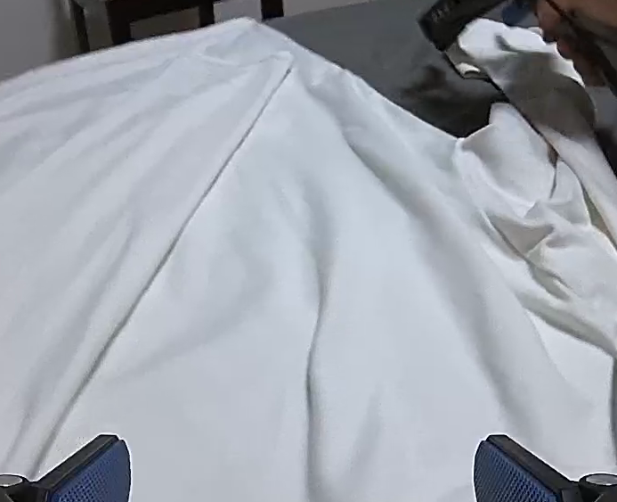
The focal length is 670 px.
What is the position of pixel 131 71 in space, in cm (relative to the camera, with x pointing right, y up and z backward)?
(-14.9, 15.2, -53.6)

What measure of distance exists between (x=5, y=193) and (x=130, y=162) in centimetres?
8.2

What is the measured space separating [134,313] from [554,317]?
0.191 m

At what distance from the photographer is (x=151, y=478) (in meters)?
0.225

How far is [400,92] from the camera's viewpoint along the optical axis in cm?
52.2

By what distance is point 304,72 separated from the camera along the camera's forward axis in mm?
510

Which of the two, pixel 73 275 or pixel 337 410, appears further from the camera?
pixel 73 275

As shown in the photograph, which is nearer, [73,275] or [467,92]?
[73,275]

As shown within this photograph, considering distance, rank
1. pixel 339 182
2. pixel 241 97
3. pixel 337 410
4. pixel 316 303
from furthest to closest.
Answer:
pixel 241 97, pixel 339 182, pixel 316 303, pixel 337 410

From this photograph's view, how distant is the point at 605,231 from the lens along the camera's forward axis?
33.2 centimetres

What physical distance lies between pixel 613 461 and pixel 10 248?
0.313 meters

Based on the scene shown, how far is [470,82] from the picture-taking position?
539 millimetres

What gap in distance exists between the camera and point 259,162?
1.318 feet

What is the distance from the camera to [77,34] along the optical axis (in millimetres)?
1520

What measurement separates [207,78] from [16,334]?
288mm

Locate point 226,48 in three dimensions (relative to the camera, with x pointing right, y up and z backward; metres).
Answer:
(-0.072, 0.178, -0.565)

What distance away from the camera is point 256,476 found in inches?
8.85

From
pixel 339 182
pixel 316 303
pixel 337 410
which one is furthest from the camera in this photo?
pixel 339 182

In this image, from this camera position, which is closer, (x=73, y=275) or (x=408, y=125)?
(x=73, y=275)

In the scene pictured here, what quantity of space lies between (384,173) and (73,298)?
0.608ft

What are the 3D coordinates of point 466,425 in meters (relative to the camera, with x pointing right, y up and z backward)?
(0.059, -0.064, -0.236)

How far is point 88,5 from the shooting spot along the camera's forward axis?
128.3 cm

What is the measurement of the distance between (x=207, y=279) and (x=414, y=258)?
99mm
